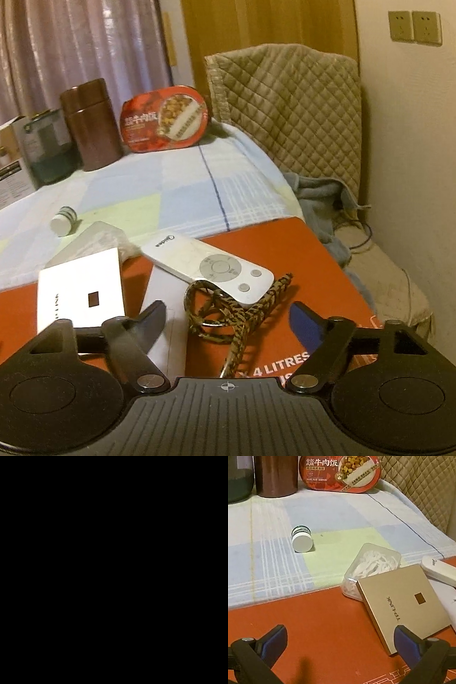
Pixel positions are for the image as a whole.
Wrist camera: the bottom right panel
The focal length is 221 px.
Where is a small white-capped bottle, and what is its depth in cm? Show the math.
Location: (302, 539)
Edges: (299, 525), (304, 552)
Apparent span = sqrt((304 - 299)**2 + (552 - 525)**2) = 27 px
Real span ~ 4.3 cm
Depth = focal length * real span / apparent span = 221 * 4.3 / 27 = 35.2 cm
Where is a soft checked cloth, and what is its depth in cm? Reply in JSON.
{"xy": [253, 546], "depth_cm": 33.5}
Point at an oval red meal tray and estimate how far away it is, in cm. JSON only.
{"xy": [341, 467], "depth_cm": 51.9}
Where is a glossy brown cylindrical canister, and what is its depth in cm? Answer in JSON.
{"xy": [276, 457], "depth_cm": 45.0}
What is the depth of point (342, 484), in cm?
53.8
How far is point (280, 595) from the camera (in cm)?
25.9
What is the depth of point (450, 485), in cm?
75.5
